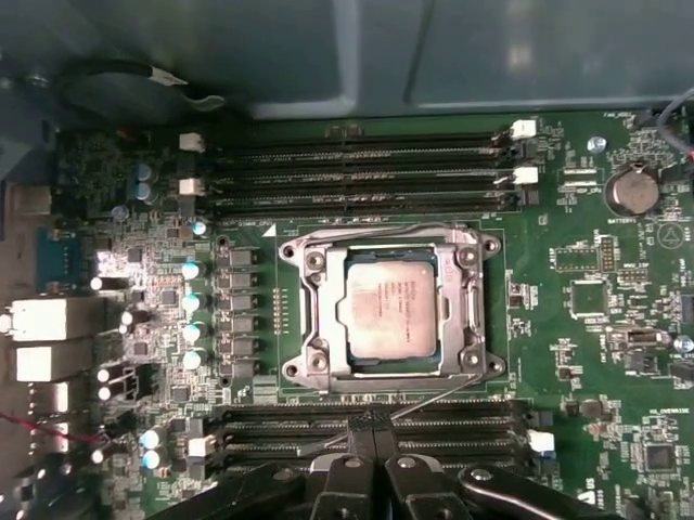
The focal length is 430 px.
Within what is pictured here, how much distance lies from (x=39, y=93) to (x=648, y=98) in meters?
0.256

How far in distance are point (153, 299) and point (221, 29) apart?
12.5 cm

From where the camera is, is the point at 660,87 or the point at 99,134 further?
the point at 99,134

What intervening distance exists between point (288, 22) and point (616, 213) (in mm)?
167

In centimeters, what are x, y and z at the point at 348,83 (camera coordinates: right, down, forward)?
(0.2, -7.4, 17.6)

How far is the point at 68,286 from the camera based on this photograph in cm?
20.2

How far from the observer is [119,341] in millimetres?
205

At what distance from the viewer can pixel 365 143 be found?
0.200 m

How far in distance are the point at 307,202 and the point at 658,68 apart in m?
0.153

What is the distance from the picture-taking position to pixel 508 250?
201 mm

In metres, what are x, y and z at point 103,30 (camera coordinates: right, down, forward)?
(-0.076, -0.074, 0.135)

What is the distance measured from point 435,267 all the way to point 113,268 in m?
0.153

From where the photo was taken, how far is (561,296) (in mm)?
199

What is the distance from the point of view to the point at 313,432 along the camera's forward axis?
0.649 ft

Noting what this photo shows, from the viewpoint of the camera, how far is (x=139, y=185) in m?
0.198

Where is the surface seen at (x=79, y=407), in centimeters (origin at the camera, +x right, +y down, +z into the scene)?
(-12.2, 6.6, 19.7)

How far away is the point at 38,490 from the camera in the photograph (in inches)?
7.26

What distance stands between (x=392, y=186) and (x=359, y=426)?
10.8 centimetres

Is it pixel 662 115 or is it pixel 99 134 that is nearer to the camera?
pixel 662 115

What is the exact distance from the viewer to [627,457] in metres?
0.196
